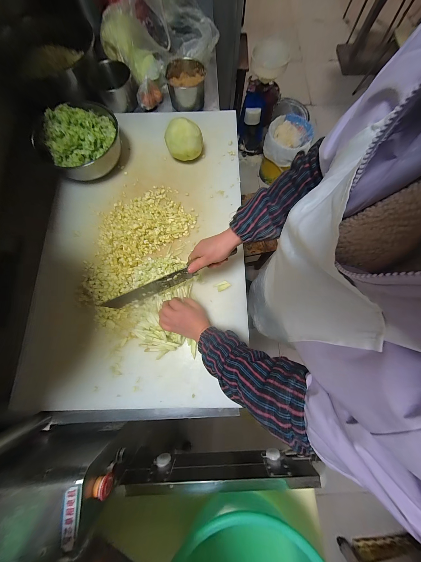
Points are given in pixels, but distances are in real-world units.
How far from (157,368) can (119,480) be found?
30.4 centimetres

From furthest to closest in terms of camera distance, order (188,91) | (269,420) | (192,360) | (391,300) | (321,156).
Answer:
(188,91) > (192,360) > (321,156) > (269,420) > (391,300)

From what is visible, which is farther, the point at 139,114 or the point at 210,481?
the point at 139,114

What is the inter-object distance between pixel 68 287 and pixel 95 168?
0.383 metres

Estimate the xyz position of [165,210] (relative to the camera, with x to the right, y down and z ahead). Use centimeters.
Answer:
(-14.1, -22.3, 58.9)

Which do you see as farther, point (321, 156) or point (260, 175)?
point (260, 175)

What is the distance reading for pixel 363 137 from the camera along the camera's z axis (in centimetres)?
17.6

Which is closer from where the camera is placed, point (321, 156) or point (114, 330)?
point (321, 156)

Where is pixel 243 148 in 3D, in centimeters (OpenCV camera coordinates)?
(27.7, -112.0, 157.1)

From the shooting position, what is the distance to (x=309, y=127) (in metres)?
1.272

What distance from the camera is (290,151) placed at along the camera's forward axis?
4.148ft

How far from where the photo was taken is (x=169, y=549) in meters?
0.446

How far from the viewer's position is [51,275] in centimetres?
55.6

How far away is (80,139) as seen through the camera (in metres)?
0.544

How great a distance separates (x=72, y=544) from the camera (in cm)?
33.2

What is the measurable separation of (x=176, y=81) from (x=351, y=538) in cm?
226.4

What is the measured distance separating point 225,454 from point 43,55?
1423 millimetres

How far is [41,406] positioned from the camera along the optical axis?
1.565ft

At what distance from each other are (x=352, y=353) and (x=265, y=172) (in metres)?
1.715

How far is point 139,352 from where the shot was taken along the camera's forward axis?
0.513m

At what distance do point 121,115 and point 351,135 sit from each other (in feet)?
2.665

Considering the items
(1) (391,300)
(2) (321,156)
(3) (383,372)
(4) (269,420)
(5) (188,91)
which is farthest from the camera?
(5) (188,91)

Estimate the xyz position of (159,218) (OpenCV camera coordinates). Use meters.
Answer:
(-0.159, -0.194, 0.576)
